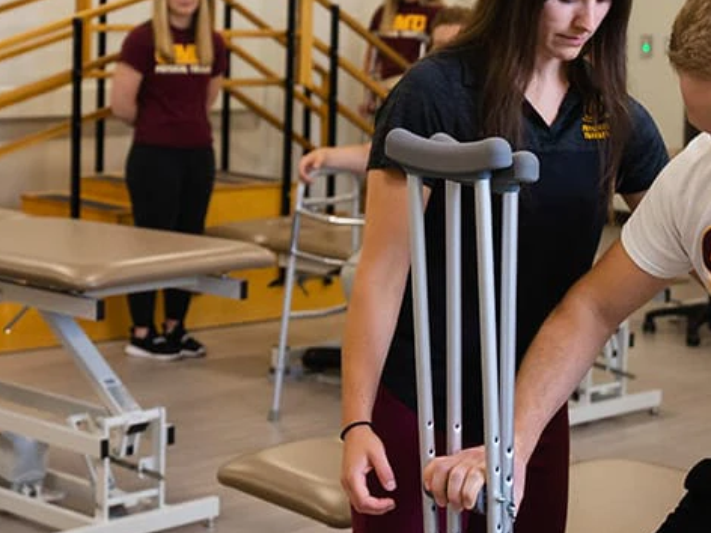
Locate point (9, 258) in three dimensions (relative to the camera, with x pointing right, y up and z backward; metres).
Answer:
(-0.70, 0.02, -4.24)

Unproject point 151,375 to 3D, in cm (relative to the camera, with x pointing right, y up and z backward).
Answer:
(-62, -33, -640)

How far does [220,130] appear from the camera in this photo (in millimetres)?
8807

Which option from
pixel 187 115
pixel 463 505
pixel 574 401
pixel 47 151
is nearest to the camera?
pixel 463 505

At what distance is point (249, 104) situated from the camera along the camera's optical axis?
811 cm

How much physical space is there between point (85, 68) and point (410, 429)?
17.8 feet

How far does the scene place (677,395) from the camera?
624 centimetres

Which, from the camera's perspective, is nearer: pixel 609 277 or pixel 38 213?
pixel 609 277

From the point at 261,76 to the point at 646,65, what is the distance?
230 cm

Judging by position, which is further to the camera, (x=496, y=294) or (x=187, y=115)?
(x=187, y=115)

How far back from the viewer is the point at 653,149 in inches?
92.4

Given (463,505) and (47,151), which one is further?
(47,151)

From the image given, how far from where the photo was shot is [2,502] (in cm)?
459

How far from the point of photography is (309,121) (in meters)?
8.44

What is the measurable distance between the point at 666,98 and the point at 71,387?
505 centimetres

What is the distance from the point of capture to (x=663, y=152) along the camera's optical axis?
2.34m

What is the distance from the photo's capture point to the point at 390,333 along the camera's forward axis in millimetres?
2166

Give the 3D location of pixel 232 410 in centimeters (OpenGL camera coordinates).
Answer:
(-34, -40, -586)

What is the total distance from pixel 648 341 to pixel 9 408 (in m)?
3.18

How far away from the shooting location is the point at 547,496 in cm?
229

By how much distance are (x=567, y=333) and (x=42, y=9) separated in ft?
20.8

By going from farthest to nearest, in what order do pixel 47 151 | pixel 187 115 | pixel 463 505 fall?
1. pixel 47 151
2. pixel 187 115
3. pixel 463 505

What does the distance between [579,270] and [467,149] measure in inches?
19.4
